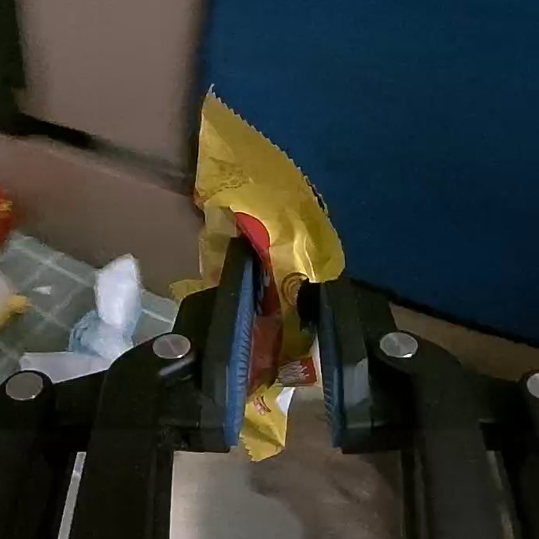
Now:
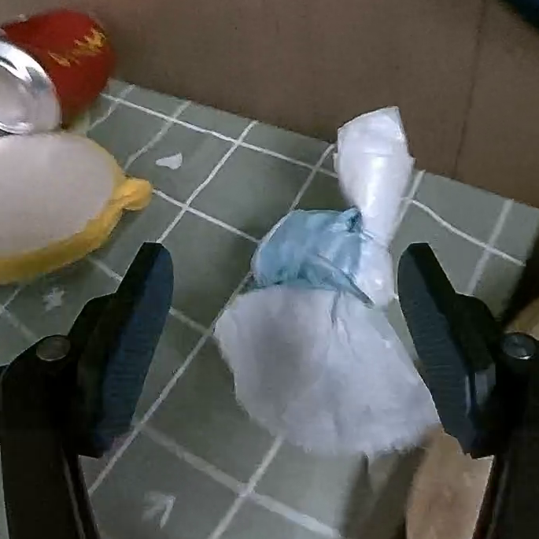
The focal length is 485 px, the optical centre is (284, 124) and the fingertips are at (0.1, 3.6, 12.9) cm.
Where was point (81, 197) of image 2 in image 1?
out of view
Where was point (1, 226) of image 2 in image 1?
out of view
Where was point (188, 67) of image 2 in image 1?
[59, 232]
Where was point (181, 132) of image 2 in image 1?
[51, 272]
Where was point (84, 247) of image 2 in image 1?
out of view
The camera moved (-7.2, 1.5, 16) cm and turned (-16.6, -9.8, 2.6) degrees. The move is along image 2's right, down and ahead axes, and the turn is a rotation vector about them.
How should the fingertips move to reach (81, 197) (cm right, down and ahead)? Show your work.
Match in image 1: out of view, so can't triangulate
Depth by eye ≈ 19.2 cm
Right of the camera ≈ -8.6 cm
Down from the camera ≈ 3.1 cm
From the fingertips = (right, down, depth) - fingertips = (-8.6, 3.1, 19.2) - (0.1, 3.6, 12.9) = (-8.7, -0.5, 6.3) cm
Would the fingertips close on that exact spot? no
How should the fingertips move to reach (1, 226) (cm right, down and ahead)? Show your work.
Match in image 1: out of view, so can't triangulate
Depth by eye ≈ 16.7 cm
Right of the camera ≈ -11.3 cm
Down from the camera ≈ 4.1 cm
From the fingertips = (right, down, depth) - fingertips = (-11.3, 4.1, 16.7) - (0.1, 3.6, 12.9) = (-11.4, 0.5, 3.8) cm
Would the fingertips close on that exact spot? no
